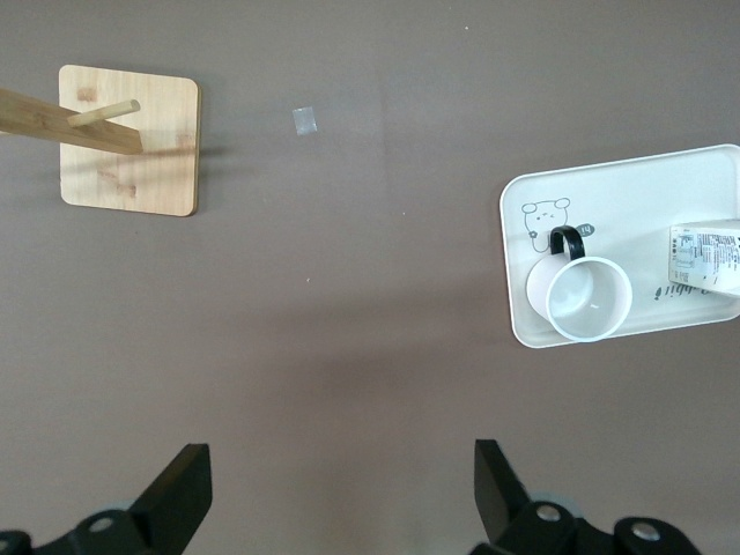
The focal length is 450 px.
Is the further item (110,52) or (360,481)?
(360,481)

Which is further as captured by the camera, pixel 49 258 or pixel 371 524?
pixel 371 524

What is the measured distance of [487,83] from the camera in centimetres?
52.3

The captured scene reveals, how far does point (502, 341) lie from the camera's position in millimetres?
577

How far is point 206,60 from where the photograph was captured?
0.518 metres

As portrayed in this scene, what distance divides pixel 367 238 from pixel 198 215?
0.686ft

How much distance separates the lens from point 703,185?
543mm

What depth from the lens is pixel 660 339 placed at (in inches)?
22.76

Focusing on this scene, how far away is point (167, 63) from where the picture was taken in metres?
0.518

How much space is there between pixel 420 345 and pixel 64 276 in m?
0.460

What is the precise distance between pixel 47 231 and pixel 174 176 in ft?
0.589

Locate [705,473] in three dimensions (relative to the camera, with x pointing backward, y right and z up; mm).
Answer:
(-610, 456, -262)

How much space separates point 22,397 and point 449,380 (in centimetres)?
56.4

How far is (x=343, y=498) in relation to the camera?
615 mm

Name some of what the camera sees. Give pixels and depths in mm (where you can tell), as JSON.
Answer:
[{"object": "tray", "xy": [629, 191], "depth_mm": 545}, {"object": "small clear scrap", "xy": [305, 120]}, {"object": "cup", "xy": [586, 301], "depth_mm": 569}, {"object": "milk", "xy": [703, 258], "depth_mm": 507}]

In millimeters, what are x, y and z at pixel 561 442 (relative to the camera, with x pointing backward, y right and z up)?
(-601, 253, -216)

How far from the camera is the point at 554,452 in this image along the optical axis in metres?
0.604

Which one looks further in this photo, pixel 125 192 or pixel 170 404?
pixel 170 404
